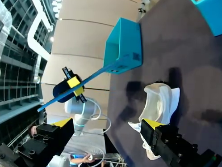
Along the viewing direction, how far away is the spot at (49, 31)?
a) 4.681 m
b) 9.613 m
a) 4.681 m

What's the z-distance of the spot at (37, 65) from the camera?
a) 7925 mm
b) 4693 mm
b) 4693 mm

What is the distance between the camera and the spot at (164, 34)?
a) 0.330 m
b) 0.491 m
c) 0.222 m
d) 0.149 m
a) 0.330 m

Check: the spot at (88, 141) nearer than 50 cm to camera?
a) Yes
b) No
b) No

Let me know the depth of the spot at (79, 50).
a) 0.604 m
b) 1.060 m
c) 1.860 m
c) 1.860 m

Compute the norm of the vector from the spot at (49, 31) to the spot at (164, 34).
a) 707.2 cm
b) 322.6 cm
a) 707.2 cm

